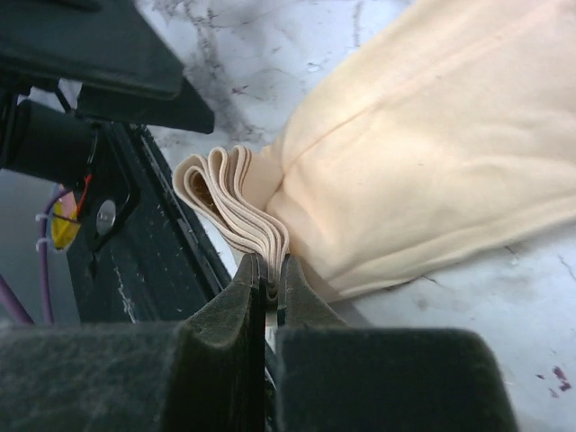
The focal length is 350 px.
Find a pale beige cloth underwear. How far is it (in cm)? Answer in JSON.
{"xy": [427, 157], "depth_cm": 12.8}
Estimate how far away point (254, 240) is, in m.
0.142
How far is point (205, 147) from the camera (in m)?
0.238
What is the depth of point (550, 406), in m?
0.105
